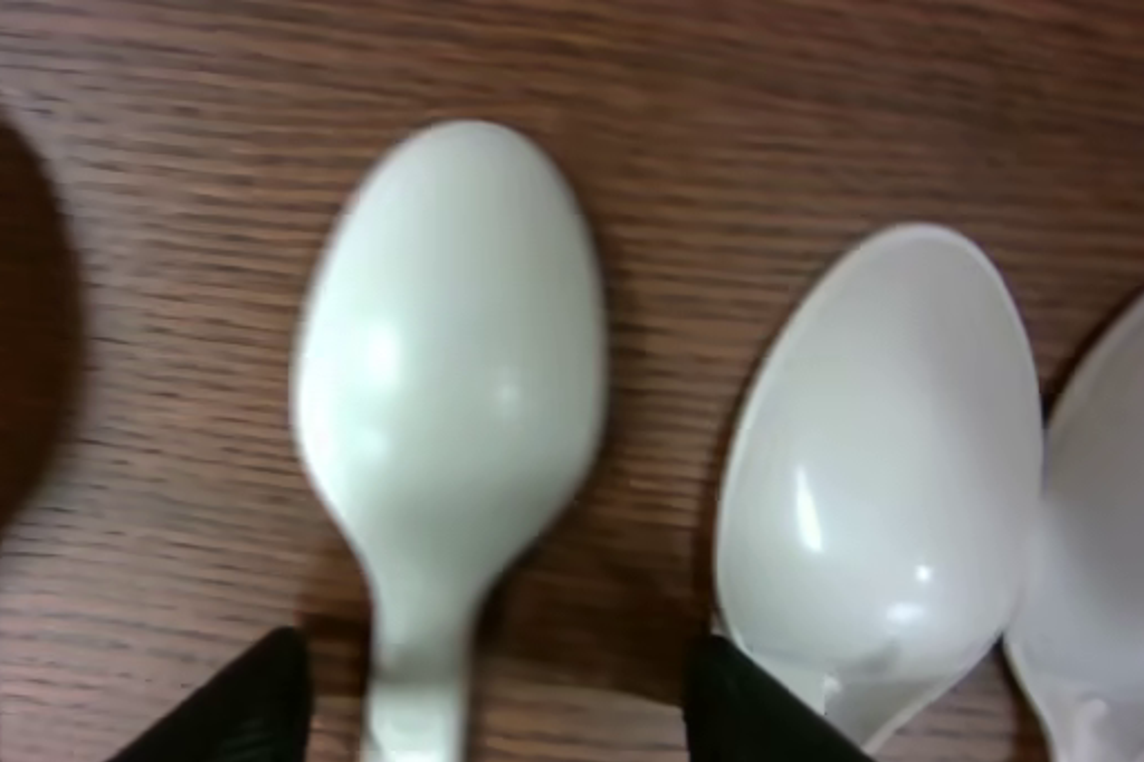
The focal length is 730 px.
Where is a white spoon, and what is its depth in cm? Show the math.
Position in the image: (450, 358)
Edges: (307, 463), (588, 463)
Span in pixels = 588 - 307 = 281 px
Real span ≈ 3.2 cm
Depth = focal length * real span / span in pixels = 730 * 3.2 / 281 = 8.3 cm
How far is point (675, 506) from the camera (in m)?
0.093
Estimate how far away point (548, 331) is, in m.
0.079
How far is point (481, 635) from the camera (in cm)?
9.7
